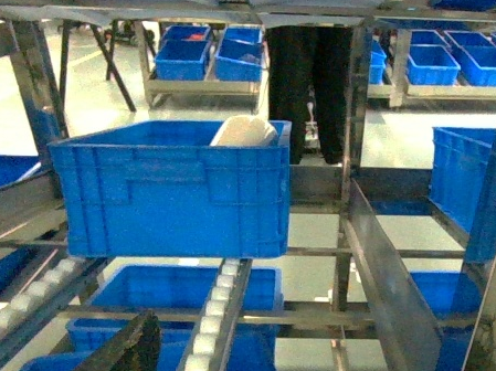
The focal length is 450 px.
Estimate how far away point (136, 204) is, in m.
0.610
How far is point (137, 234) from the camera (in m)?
0.625
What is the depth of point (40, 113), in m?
0.934
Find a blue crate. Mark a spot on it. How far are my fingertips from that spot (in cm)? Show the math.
Where the fingertips would meet: at (349, 325), depth ≈ 10.0 cm
Blue crate: at (149, 190), depth ≈ 60.3 cm
Ahead = object depth - fingertip depth = 60.3 - 10.0 = 50.3 cm
Right of the fingertips ≈ -22.8 cm
Down from the fingertips ≈ -6.9 cm
Straight-line distance = √(ahead² + right² + down²) = √(50.3² + (-22.8)² + (-6.9)²) = 55.7 cm
